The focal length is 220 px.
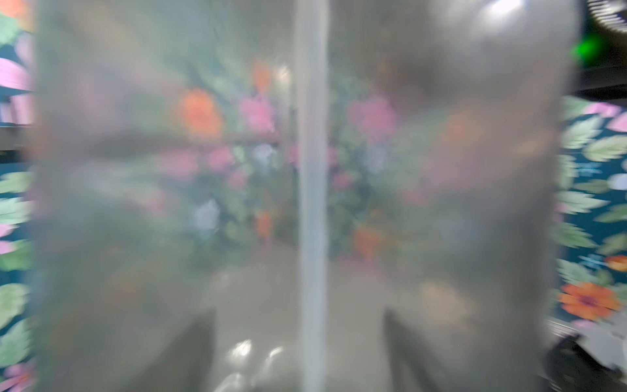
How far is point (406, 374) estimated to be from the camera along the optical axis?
65 millimetres

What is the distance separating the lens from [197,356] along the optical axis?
0.230ft

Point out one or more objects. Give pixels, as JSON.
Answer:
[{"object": "dip tube", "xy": [310, 203]}]

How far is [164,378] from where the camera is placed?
0.200 ft
